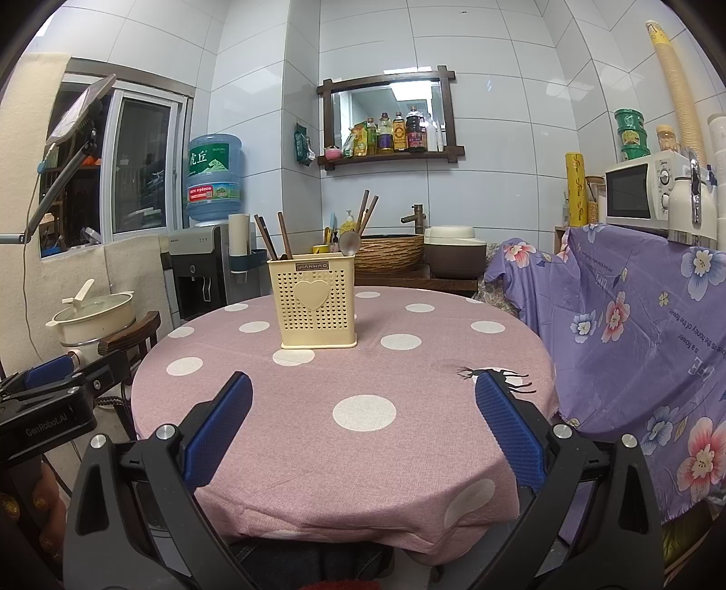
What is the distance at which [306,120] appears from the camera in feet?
4.085

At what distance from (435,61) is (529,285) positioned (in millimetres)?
1305

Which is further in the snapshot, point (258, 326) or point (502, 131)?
point (502, 131)

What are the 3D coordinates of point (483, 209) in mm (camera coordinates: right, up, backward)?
(610, 427, -1285)

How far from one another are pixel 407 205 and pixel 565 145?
0.985 metres

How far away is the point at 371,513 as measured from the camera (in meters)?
0.166

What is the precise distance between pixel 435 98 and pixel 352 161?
58.8cm

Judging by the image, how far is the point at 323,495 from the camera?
182 millimetres

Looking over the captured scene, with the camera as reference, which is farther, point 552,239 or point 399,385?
point 552,239

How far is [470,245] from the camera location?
890 millimetres

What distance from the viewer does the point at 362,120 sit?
1331mm

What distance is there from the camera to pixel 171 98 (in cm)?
87.0

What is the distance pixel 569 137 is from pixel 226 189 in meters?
1.744

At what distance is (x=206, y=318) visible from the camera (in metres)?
0.635

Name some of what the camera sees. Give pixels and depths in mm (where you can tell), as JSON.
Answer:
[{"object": "sink counter", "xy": [408, 267], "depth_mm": 1110}, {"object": "cream perforated utensil holder", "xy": [316, 301], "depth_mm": 447}, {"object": "metal spoon", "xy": [350, 243], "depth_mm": 438}, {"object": "round pink polka-dot table", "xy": [363, 389], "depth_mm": 343}, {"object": "microwave", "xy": [635, 189]}]

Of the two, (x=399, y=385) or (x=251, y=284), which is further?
(x=251, y=284)

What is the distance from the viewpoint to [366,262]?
3.561 feet

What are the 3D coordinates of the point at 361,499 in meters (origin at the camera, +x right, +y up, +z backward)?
(-0.002, -0.165, -0.179)
